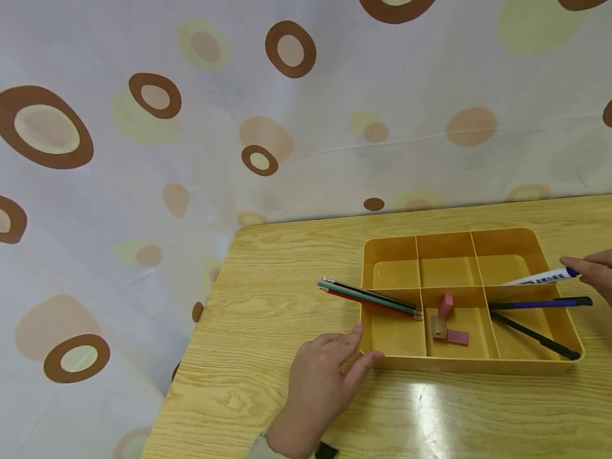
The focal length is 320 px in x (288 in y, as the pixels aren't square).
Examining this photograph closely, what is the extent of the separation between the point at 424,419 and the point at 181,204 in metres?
0.55

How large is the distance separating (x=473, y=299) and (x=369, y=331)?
0.565 ft

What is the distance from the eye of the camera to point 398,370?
45.4 cm

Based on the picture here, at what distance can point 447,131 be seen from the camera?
0.50 m

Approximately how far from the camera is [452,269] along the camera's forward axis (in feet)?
1.74

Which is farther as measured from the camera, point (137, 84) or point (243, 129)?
point (243, 129)

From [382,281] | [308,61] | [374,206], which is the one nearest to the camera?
[308,61]

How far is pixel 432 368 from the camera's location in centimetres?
43.9

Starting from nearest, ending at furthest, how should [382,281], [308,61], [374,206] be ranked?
[308,61] → [382,281] → [374,206]

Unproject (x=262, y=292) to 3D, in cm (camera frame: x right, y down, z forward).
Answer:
(-8.6, 14.0, 63.8)

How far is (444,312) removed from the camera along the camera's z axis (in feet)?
1.46

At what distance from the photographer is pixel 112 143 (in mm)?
503

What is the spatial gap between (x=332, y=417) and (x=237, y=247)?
0.48 meters

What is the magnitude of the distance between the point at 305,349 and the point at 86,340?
1.022 ft

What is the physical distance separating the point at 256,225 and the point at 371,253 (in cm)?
34.1

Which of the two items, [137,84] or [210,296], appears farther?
[210,296]

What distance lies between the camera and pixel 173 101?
0.49 meters

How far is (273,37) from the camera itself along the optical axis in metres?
0.43

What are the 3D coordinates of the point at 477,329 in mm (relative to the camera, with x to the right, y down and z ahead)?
(251, 163, 445)

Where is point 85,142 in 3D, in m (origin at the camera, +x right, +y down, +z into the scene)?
(-0.279, -0.122, 0.422)

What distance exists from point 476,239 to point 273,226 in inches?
17.81

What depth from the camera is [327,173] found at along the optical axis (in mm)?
620
